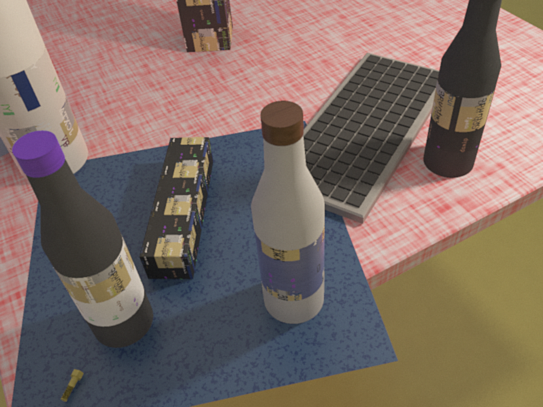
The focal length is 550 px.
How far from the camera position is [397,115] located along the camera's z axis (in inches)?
27.88

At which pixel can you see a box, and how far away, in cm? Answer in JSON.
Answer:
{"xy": [178, 210], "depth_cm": 58.9}

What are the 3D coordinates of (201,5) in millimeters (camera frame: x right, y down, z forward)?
(-103, -294, 818)

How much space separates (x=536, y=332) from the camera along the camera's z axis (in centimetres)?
142.6

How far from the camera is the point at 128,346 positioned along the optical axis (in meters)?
0.53

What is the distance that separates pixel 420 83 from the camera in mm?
751

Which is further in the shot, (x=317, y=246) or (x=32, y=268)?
(x=32, y=268)

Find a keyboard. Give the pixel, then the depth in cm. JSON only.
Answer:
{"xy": [367, 131], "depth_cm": 69.0}

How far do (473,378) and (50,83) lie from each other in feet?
3.90

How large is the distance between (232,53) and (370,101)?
255 millimetres

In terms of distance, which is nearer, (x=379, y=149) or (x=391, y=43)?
(x=379, y=149)

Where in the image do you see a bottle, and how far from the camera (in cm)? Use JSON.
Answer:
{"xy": [84, 245], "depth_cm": 42.3}

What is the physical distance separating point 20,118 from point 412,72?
1.677 ft

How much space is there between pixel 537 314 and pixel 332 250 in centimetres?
110.9

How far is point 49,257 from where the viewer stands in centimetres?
43.3

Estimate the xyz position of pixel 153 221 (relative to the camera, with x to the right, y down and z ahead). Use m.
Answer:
(-0.124, 0.019, 0.580)

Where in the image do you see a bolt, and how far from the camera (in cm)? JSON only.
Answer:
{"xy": [72, 383], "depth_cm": 49.7}

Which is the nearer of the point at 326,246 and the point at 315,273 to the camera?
the point at 315,273

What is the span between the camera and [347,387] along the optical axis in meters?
1.36

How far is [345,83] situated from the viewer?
2.522 feet

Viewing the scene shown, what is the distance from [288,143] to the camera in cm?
38.4
